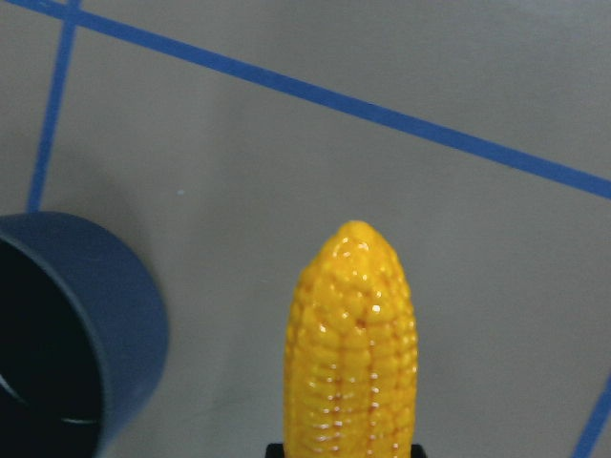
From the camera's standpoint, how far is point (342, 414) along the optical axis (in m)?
0.139

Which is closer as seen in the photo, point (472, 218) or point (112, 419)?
point (112, 419)

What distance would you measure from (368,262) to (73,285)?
6.41 inches

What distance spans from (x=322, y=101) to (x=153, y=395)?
0.235 meters

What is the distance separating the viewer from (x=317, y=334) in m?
0.142

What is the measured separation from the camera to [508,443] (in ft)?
0.923

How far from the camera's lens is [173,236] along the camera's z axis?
29.7 cm

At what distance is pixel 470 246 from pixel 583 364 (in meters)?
0.100

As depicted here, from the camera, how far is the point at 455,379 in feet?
0.922

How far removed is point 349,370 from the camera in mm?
139

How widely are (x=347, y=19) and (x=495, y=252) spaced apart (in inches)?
6.56

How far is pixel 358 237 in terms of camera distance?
0.512 feet

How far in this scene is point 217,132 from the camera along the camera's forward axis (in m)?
0.284

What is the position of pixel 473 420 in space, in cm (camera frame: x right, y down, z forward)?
(10.8, 12.4, 28.3)

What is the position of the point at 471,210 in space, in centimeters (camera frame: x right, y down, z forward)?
(10.0, -1.0, 26.7)

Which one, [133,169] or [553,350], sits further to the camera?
[133,169]

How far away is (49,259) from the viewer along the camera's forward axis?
9.02 inches

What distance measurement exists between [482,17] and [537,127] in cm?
7.1

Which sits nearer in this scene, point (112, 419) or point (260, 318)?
point (112, 419)

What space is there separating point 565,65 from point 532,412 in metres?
0.212

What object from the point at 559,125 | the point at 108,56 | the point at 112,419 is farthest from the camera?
the point at 108,56

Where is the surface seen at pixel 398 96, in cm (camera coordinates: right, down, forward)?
(5.6, -7.9, 26.5)

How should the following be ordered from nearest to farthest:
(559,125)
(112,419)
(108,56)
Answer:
(112,419), (559,125), (108,56)
